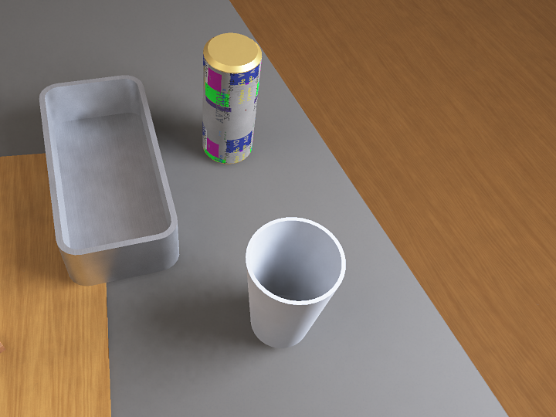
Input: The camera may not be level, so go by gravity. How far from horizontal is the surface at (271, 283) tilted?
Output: 84°.
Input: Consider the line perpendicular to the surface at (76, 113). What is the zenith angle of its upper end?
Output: 90°.
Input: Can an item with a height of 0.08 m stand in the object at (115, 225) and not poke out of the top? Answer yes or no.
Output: No.
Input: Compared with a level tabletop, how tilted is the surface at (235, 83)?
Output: 90°.
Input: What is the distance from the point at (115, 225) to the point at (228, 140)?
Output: 0.14 m.
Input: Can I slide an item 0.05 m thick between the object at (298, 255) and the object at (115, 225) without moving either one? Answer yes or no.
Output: Yes.
